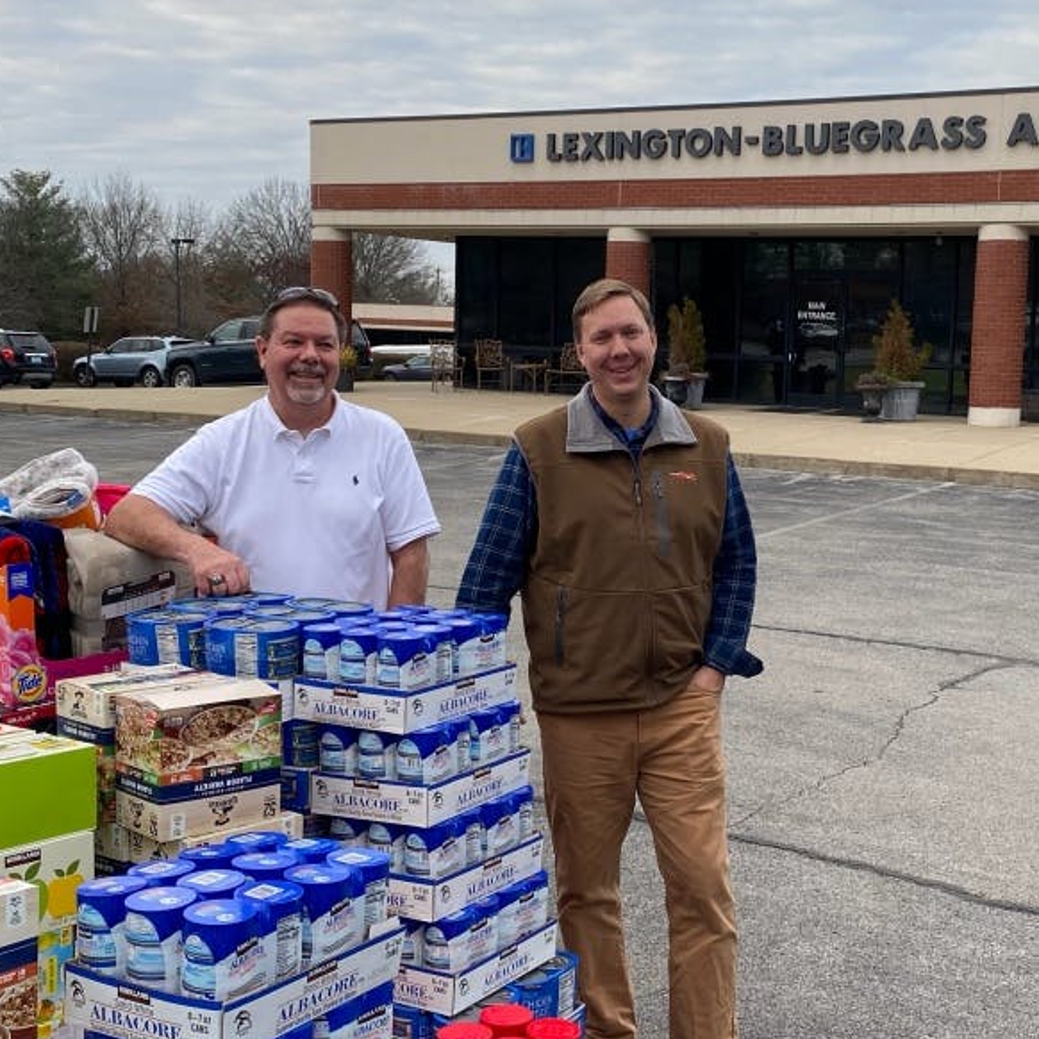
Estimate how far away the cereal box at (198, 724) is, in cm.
321.5
